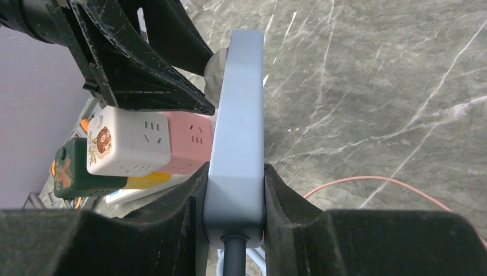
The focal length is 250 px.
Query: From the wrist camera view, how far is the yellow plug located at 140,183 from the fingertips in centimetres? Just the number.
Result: 22.7
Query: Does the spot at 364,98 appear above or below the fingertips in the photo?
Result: above
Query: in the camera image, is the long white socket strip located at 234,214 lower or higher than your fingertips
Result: lower
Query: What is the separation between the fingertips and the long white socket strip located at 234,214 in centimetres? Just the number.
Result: 4.5
